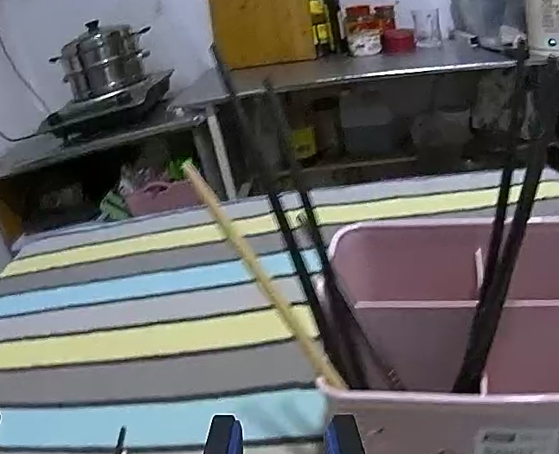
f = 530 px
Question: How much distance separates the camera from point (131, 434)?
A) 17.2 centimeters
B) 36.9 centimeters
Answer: B

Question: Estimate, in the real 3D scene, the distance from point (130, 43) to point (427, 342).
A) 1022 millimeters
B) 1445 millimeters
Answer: B

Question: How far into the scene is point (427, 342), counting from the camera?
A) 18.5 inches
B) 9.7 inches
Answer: B

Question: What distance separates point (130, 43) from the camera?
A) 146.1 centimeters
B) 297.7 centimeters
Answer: A

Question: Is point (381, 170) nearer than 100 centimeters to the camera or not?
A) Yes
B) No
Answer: B

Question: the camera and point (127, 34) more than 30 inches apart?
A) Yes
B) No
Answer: A

